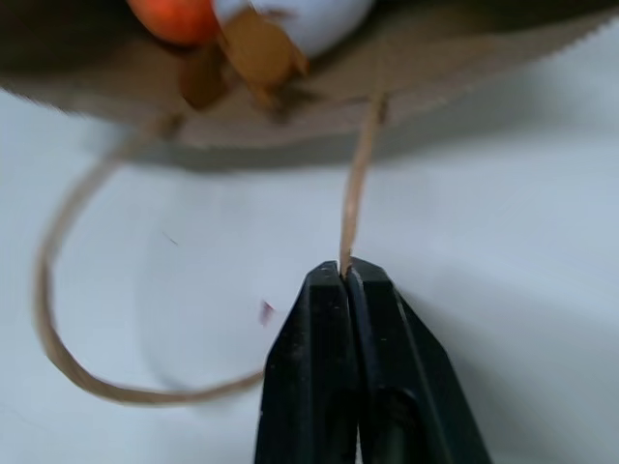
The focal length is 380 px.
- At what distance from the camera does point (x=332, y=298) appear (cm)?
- 7.3 centimeters
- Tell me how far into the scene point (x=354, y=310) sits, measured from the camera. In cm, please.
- 7.2 centimeters
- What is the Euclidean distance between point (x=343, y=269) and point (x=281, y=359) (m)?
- 0.031 meters
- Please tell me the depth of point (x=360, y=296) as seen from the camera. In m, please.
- 0.073 meters
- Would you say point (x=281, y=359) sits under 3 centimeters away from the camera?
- No
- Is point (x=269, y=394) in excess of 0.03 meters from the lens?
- Yes
